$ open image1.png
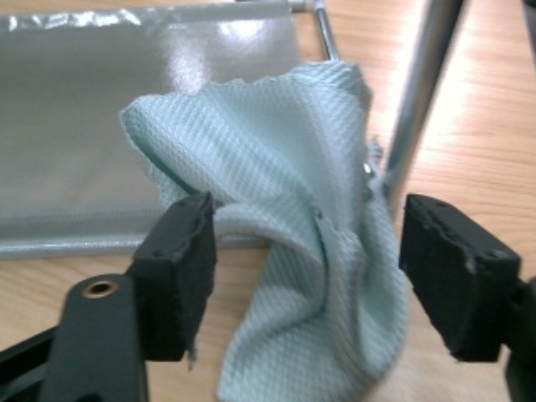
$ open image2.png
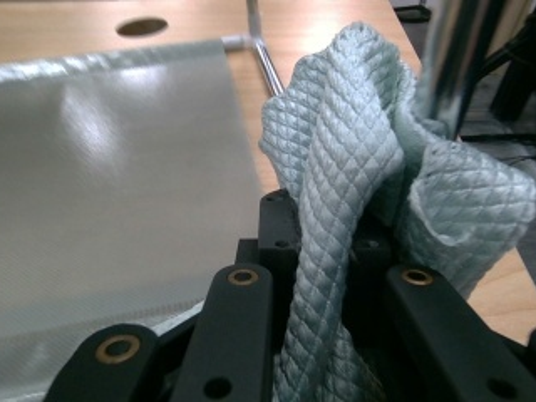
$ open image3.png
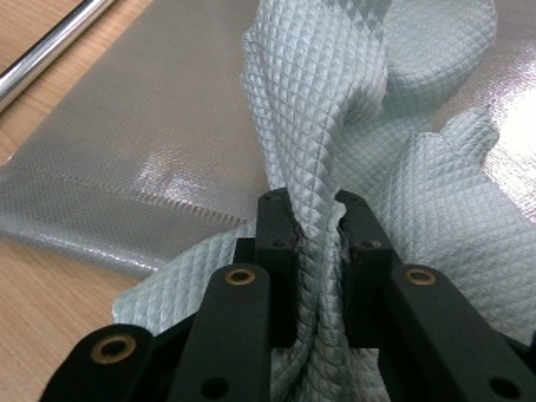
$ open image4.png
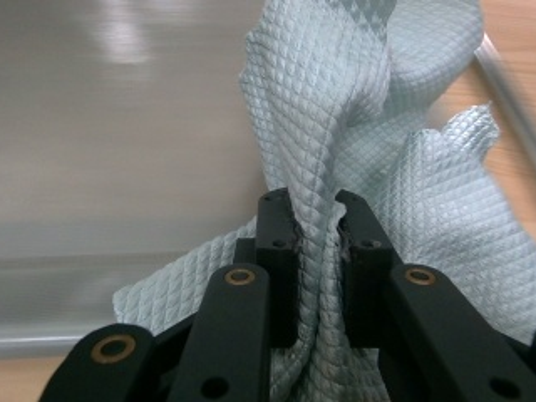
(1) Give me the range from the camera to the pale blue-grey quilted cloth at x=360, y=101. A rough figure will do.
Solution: approximately 9 centimetres
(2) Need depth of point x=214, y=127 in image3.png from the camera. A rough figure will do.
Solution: approximately 15 centimetres
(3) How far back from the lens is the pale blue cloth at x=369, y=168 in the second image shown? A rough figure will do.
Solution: approximately 8 centimetres
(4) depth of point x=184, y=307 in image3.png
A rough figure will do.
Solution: approximately 8 centimetres
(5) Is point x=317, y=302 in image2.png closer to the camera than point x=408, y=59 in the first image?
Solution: yes
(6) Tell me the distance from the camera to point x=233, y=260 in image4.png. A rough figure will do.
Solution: approximately 8 centimetres
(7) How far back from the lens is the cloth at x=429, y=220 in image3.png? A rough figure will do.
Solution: approximately 9 centimetres
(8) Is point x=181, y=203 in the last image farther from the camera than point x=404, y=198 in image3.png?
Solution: yes
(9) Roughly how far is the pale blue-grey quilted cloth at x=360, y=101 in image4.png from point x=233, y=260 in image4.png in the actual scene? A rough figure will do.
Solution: approximately 5 centimetres
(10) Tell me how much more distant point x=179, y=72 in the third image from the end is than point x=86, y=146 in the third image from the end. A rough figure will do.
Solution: approximately 6 centimetres
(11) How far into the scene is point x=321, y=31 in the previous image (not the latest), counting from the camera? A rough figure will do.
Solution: approximately 9 centimetres
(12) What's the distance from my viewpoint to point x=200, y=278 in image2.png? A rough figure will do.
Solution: approximately 16 centimetres
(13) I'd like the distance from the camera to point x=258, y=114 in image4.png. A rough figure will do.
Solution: approximately 11 centimetres
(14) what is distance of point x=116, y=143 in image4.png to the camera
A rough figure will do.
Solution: approximately 14 centimetres
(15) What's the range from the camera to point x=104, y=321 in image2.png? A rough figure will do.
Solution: approximately 15 centimetres
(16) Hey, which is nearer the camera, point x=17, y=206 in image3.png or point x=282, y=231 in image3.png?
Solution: point x=282, y=231 in image3.png
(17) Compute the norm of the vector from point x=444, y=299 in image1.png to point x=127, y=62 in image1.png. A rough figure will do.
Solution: approximately 30 centimetres
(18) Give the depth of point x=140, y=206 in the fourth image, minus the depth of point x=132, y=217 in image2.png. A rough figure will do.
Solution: -6 centimetres
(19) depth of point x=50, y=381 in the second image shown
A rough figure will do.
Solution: approximately 13 centimetres
